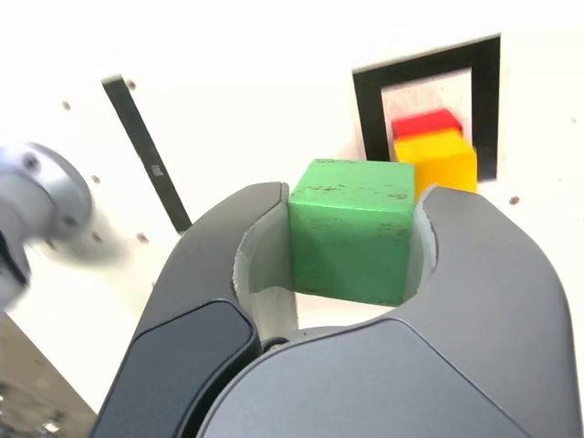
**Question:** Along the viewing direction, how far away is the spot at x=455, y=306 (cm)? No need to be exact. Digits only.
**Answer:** 6

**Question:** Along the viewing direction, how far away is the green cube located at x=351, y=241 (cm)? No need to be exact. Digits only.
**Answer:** 11

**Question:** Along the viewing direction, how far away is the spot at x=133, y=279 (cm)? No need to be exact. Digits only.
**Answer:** 39

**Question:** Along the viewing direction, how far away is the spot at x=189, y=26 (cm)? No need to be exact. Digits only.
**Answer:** 25

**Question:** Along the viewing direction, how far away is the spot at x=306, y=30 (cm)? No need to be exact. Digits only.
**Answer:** 24

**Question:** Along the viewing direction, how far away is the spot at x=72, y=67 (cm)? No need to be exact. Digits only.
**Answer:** 28

